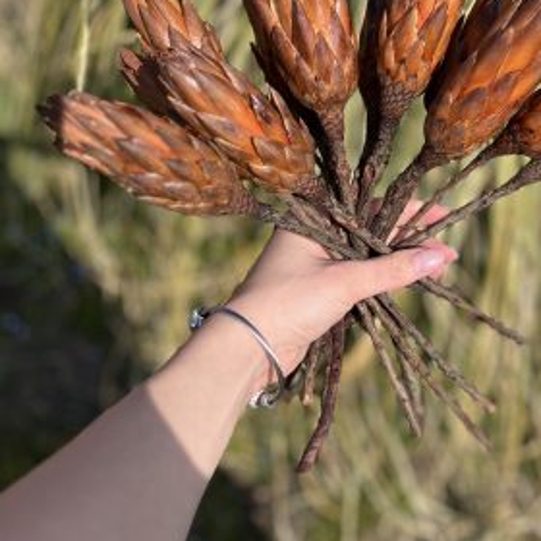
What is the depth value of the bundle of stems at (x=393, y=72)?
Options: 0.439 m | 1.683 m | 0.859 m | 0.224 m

0.859 m

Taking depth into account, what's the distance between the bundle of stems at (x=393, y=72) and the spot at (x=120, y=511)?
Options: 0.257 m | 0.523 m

0.257 m

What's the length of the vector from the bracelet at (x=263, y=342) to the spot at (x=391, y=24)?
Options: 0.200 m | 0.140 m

0.200 m

